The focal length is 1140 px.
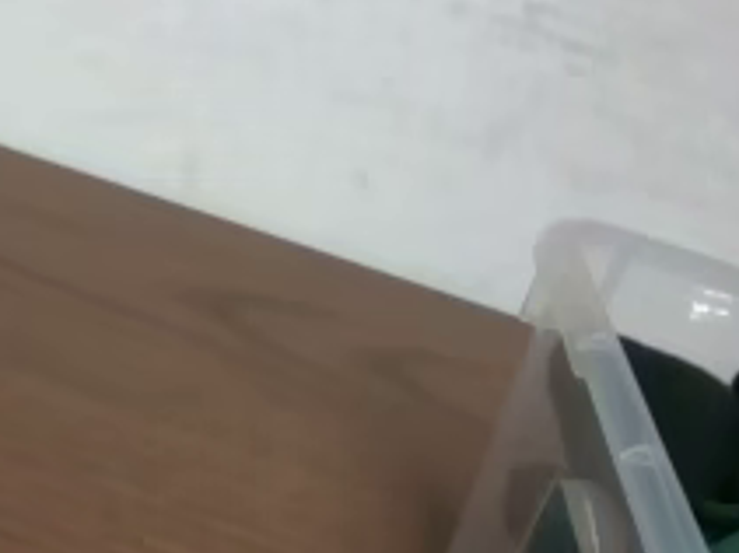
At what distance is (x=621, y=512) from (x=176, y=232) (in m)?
0.384

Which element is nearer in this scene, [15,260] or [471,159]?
[15,260]

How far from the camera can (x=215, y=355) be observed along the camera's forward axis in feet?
1.611

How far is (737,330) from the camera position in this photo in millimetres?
384

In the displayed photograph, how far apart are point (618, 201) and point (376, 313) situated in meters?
0.135

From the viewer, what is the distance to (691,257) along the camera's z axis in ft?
1.257

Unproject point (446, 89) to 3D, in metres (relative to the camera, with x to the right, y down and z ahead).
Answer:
(0.035, -0.092, 0.590)

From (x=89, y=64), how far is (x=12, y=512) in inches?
11.77

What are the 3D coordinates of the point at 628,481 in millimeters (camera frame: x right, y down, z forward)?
(51, 41, 239)

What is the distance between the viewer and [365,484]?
44.7 cm

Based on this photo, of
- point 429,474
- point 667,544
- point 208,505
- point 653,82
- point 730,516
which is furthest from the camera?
point 653,82

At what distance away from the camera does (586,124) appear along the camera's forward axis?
1.958 feet

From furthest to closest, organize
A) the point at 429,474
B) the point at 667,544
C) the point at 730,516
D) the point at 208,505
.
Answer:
the point at 429,474
the point at 208,505
the point at 730,516
the point at 667,544

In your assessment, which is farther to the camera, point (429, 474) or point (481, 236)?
point (481, 236)

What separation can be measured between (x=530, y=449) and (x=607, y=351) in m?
0.042

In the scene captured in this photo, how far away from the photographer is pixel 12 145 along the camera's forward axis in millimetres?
604

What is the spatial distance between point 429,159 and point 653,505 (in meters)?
0.389

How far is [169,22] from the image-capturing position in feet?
1.893

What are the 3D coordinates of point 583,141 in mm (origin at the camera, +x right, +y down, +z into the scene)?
(102, -65, 600)

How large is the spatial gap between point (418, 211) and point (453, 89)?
6.7 cm

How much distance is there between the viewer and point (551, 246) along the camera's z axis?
35.3 cm

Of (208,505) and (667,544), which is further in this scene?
(208,505)

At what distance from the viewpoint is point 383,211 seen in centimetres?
61.8
